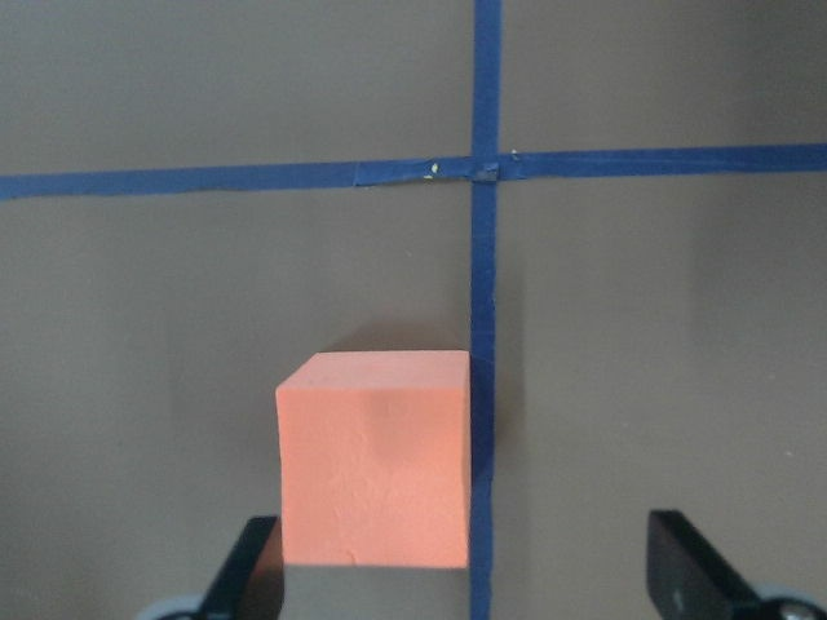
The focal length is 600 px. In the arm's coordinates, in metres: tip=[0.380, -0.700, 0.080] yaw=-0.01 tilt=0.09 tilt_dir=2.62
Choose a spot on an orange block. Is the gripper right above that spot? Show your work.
Orange block: at (376, 457)
Where the gripper would land: (461, 493)
Gap right in the image ≈ -0.026 m
Gap up in the image ≈ 0.011 m
Image right, in the arm's axes = (cos(yaw), sin(yaw)) = (cos(-0.01), sin(-0.01)) = (1.000, -0.010)
Image up, in the arm's axes = (-sin(yaw), cos(yaw)) = (0.010, 1.000)
Move = gap right × image right + gap up × image up = -0.026 × (1.000, -0.010) + 0.011 × (0.010, 1.000) = (-0.026, 0.011) m
Goal = tip + move = (0.380, -0.700) + (-0.026, 0.011) = (0.354, -0.689) m
Length of the move = √((-0.026)² + 0.011²) = 0.028 m
Lined up (within 0.02 m)? 0.028 ≥ 0.02, so no
